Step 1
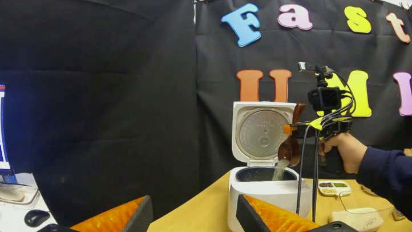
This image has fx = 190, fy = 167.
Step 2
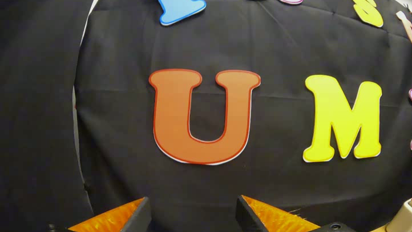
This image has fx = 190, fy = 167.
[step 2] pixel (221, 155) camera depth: 522 millimeters.
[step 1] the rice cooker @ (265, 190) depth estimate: 352 millimeters.
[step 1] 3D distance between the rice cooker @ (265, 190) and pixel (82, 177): 753 millimeters.
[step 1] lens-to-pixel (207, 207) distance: 569 millimeters.
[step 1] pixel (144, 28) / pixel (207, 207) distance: 1016 millimeters.
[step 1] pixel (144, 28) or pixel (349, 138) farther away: Pixel (144, 28).
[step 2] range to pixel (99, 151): 526 millimeters.
